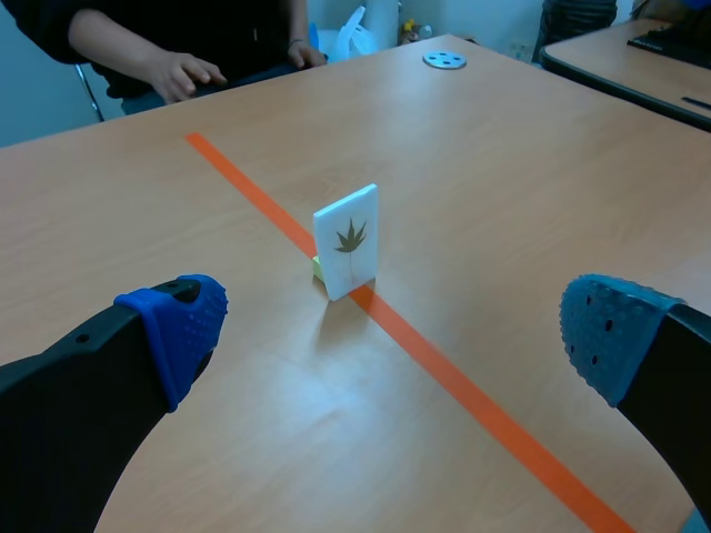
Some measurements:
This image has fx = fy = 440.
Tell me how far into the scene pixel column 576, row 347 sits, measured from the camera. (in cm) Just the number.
10.4
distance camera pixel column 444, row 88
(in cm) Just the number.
63.6
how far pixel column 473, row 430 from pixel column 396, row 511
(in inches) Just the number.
2.9
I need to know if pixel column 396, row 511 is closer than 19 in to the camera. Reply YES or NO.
YES.
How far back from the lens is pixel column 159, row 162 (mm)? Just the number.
475
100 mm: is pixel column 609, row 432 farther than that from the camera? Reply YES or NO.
YES.
